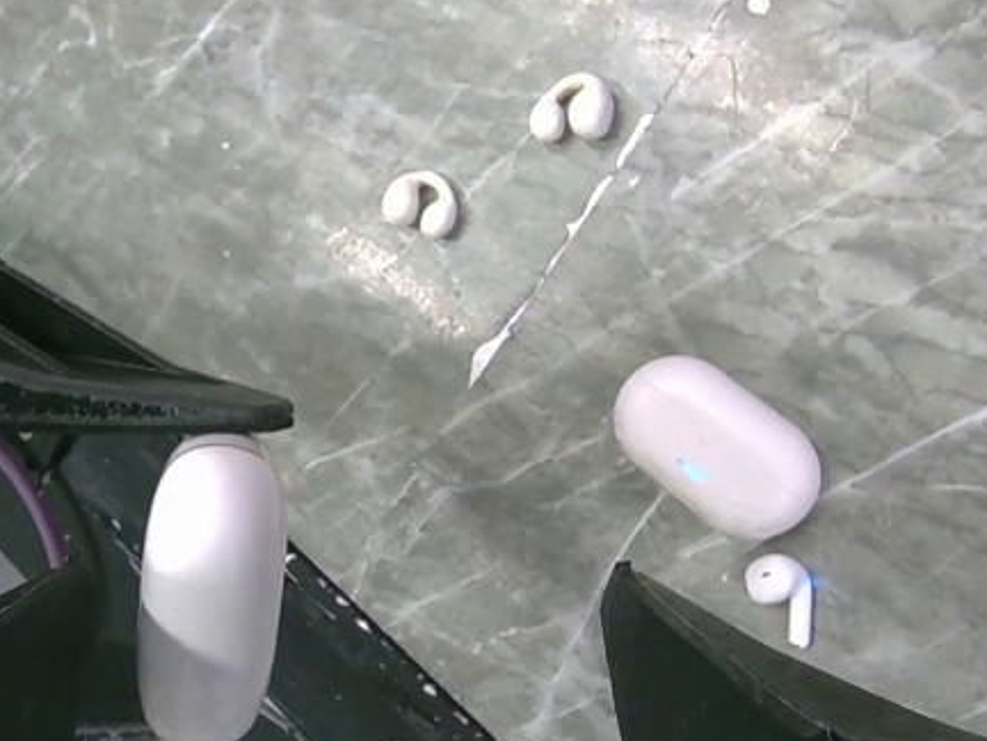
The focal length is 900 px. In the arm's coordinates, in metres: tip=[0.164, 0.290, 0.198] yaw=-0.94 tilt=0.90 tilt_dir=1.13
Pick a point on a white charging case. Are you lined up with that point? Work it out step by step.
White charging case: pixel (709, 440)
Where the gripper would land, going straight down: (650, 473)
Offset right in the image: about 0.024 m
Offset up in the image: about 0.014 m
Image right, in the arm's axes = (cos(yaw), sin(yaw)) = (cos(-0.94), sin(-0.94)) = (0.590, -0.808)
Image up, in the arm's axes = (-sin(yaw), cos(yaw)) = (0.808, 0.590)
Move = offset right * image right + offset up * image up = 0.024 * (0.590, -0.808) + 0.014 * (0.808, 0.590) = (0.025, -0.011) m
Target = tip + move = (0.164, 0.290) + (0.025, -0.011) = (0.189, 0.279) m
Distance to move = sqrt(0.025^2 + (-0.011)^2) = 0.027 m
Lined up (within 0.02 m)? 0.027 >= 0.02, so no
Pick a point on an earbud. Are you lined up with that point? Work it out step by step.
Earbud: pixel (775, 577)
Where the gripper would land, going straight down: (650, 473)
Offset right in the image: about 0.042 m
Offset up in the image: about -0.029 m
Image right, in the arm's axes = (cos(yaw), sin(yaw)) = (cos(-0.94), sin(-0.94)) = (0.590, -0.808)
Image up, in the arm's axes = (-sin(yaw), cos(yaw)) = (0.808, 0.590)
Move = offset right * image right + offset up * image up = 0.042 * (0.590, -0.808) + (-0.029) * (0.808, 0.590) = (0.001, -0.051) m
Target = tip + move = (0.164, 0.290) + (0.001, -0.051) = (0.165, 0.239) m
Distance to move = sqrt(0.001^2 + (-0.051)^2) = 0.051 m
Lined up (within 0.02 m)? 0.051 >= 0.02, so no
